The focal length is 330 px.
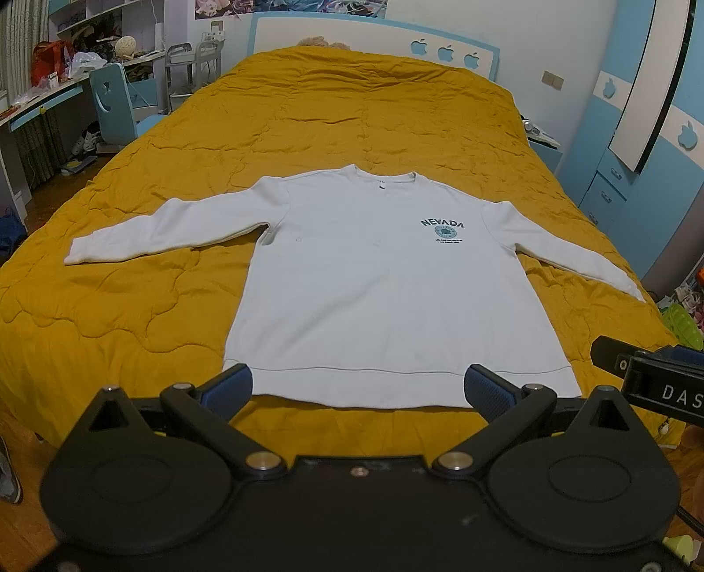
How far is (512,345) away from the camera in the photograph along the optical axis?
1.366 feet

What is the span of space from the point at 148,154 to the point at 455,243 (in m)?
0.81

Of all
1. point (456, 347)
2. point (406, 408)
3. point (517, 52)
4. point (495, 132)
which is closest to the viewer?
point (406, 408)

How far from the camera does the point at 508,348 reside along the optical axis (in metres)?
0.41

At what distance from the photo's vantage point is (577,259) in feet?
2.04

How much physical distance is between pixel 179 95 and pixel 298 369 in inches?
71.16

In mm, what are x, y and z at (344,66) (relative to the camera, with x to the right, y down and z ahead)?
(-82, -1086, 1338)

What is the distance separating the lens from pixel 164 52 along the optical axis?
1181 mm

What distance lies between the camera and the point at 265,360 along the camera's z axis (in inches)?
13.69

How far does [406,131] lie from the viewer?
1064 millimetres

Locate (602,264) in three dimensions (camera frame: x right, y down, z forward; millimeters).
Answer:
(571, -61, 627)

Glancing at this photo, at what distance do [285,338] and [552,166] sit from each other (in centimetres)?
195.9

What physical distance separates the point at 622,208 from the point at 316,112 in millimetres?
1767

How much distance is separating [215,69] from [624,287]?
7.129ft

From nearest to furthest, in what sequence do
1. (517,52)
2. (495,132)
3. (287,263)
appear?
(287,263)
(495,132)
(517,52)

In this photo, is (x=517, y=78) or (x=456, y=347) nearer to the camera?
(x=456, y=347)

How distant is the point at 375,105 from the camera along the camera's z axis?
1.24m

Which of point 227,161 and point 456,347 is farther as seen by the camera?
point 227,161

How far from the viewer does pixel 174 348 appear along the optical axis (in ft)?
1.10

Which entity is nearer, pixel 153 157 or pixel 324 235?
pixel 324 235

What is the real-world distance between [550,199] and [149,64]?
2066 millimetres

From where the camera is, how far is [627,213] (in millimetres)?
1425

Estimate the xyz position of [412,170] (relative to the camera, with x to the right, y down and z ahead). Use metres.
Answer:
(0.133, -0.313, 0.815)
